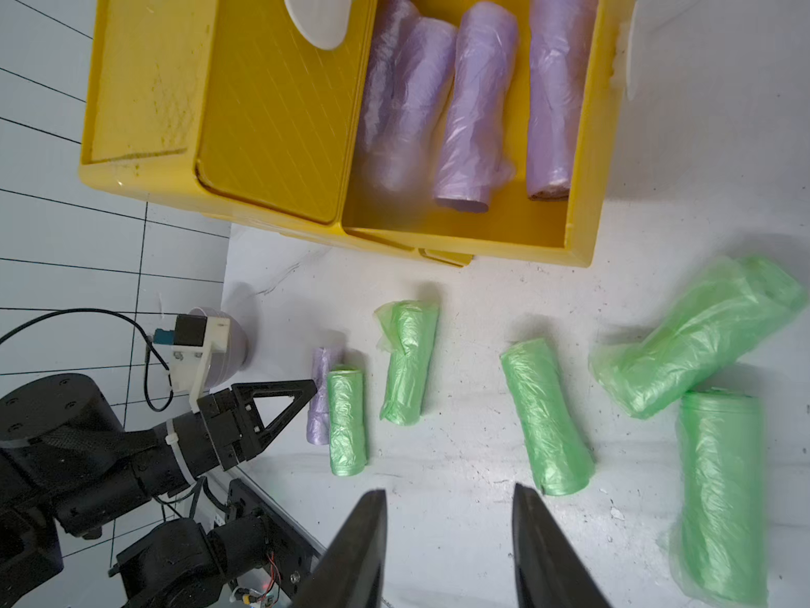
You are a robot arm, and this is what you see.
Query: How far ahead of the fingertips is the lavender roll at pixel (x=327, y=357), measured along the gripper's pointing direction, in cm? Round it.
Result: 27cm ahead.
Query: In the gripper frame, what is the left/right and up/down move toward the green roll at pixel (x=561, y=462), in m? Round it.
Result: Move 0.08m right and 0.11m down.
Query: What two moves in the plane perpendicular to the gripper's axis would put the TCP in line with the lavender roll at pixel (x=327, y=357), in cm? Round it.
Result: Go 14cm left and 14cm down.
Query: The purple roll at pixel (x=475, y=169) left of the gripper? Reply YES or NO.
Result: NO.
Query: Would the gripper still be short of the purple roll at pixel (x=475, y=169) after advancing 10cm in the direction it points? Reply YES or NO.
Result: YES.
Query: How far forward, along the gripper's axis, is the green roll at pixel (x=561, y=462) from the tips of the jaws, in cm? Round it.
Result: 11cm forward.
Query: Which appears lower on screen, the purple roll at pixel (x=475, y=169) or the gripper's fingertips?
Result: The gripper's fingertips are lower in the picture.
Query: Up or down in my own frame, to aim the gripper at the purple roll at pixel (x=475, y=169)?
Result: It's up.
